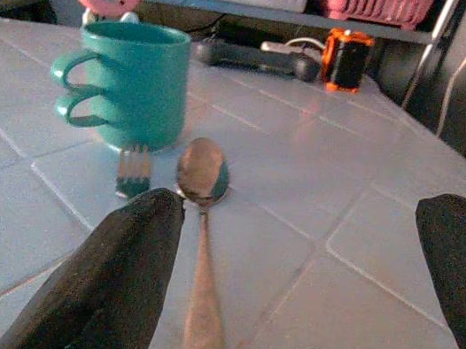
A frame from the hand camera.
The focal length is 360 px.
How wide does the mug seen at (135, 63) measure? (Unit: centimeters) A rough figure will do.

about 9 cm

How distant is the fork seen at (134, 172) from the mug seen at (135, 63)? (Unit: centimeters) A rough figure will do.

about 8 cm

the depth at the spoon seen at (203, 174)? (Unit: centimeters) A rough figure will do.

about 26 cm

